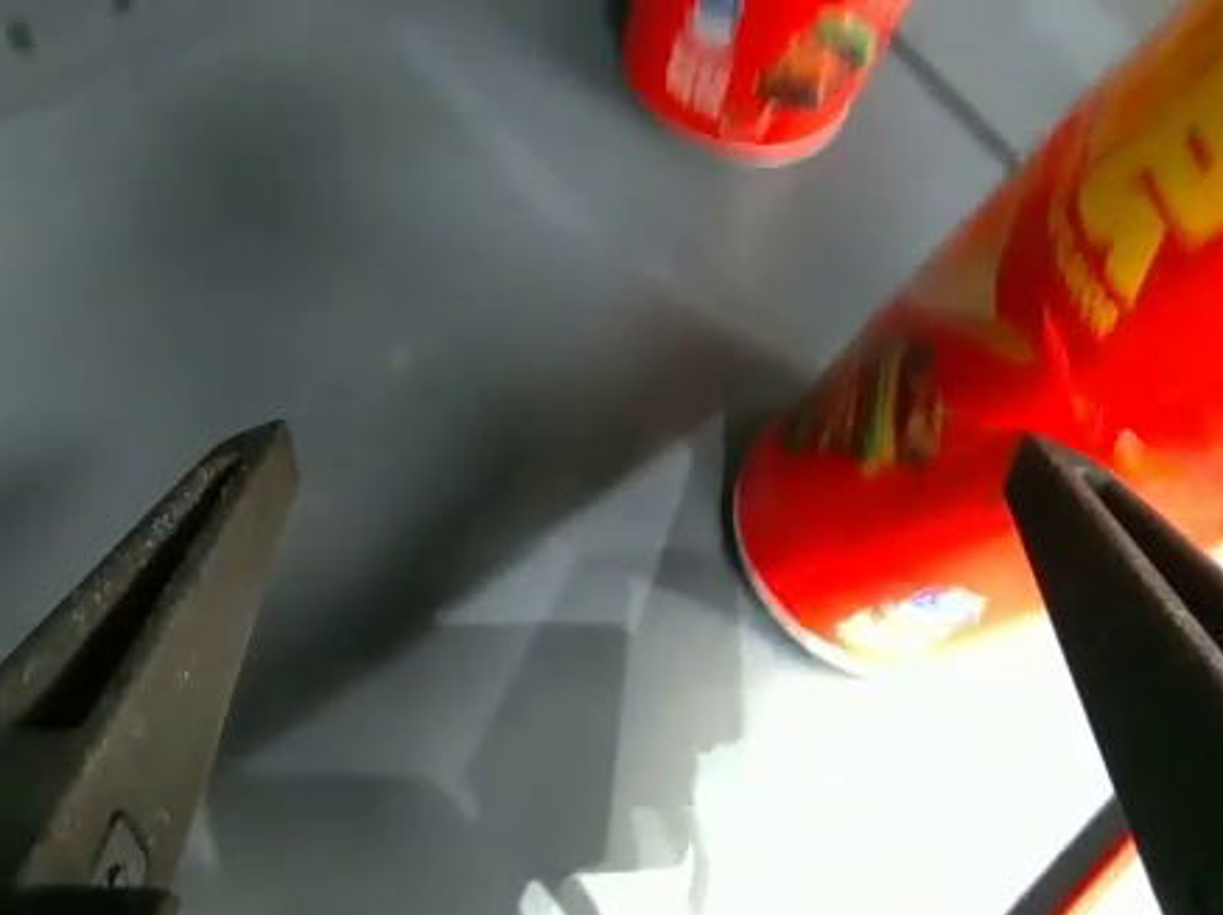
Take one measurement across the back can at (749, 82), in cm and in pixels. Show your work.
Real size ≈ 6.1 cm
Endpoints: (628, 82), (863, 82)
Size in the image = 863 - 628 = 235 px
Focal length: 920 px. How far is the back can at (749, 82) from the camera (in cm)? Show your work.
Depth = focal length · real size / size in the image = 920 · 6.1 / 235 = 23.9 cm
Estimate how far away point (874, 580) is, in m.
0.18
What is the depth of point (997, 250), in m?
0.14
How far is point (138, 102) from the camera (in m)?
0.22
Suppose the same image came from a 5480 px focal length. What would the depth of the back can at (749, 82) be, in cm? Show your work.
Depth = focal length · real size / size in the image = 5480 · 6.1 / 235 = 142.2 cm
